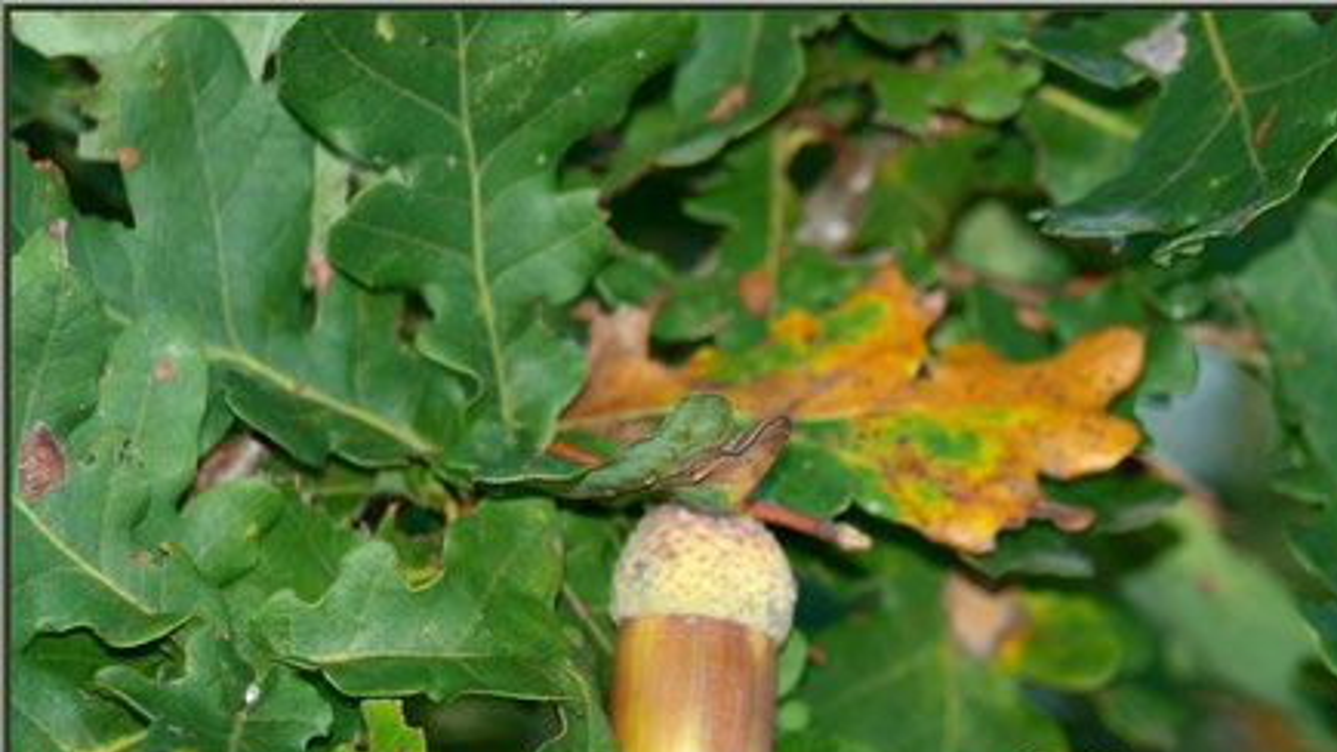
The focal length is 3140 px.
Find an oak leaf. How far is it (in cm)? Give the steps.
Pixel: (898, 408)
Endpoints: (589, 359), (1138, 439)
Span in the image = sqrt((1138 - 589)^2 + (439 - 359)^2) = 555 px
True span: about 5.4 cm
Depth = focal length * true span / span in the image = 3140 * 5.4 / 555 = 30.6 cm
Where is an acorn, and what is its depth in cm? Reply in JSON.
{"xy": [697, 679], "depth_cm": 27.7}
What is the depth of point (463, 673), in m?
0.263
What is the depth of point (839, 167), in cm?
34.6
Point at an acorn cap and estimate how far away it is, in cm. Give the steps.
Pixel: (703, 571)
Endpoints: (617, 559), (796, 584)
Span in the image = sqrt((796 - 617)^2 + (584 - 559)^2) = 181 px
True span: about 1.6 cm
Depth = focal length * true span / span in the image = 3140 * 1.6 / 181 = 27.8 cm
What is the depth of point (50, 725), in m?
0.256
